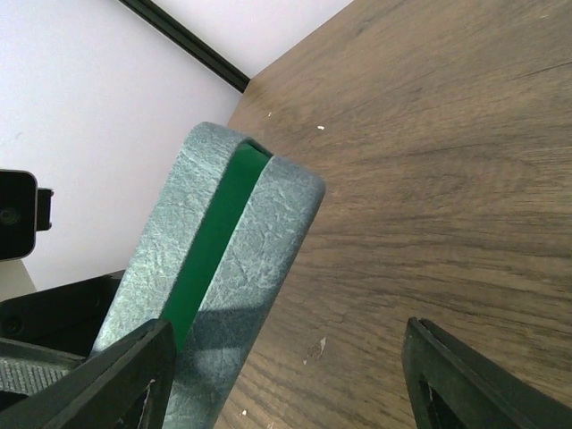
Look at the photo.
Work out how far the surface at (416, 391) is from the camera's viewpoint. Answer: 8.5 cm
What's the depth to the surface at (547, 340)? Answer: 13.2 cm
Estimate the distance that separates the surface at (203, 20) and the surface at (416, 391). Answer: 77.4 cm
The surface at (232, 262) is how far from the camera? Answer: 9.7 cm
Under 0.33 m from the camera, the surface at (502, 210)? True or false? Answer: true
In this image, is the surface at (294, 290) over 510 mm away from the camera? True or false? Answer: false
